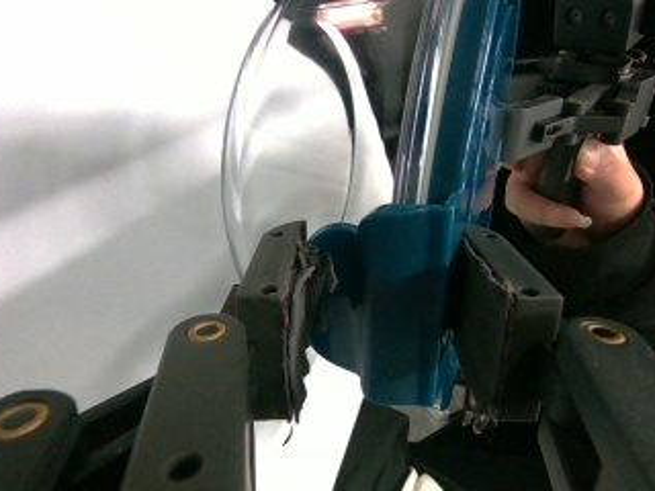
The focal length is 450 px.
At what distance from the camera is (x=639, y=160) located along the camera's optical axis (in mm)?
980

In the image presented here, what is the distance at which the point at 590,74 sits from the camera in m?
0.23

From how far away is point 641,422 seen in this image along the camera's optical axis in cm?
4.8

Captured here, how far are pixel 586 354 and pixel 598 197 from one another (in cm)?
24.5

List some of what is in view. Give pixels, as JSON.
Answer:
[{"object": "clear bowl", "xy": [293, 154]}]

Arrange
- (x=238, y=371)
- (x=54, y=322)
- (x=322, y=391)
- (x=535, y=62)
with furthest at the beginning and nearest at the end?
(x=535, y=62), (x=322, y=391), (x=54, y=322), (x=238, y=371)

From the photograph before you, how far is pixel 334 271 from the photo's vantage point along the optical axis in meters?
0.10

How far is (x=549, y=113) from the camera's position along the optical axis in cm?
19.7

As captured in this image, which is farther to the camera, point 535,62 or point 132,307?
point 535,62

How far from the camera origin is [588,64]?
24.0 centimetres

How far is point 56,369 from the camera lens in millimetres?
140

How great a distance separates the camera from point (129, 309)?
6.57 inches

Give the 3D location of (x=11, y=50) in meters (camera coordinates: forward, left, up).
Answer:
(0.183, 0.129, 0.080)

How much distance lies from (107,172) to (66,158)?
0.02 metres

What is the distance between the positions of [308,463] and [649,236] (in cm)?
26.2

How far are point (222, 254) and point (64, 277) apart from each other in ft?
0.23

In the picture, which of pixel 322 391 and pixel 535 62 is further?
pixel 535 62

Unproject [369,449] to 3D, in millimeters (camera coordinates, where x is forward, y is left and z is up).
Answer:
(273, -26, -126)
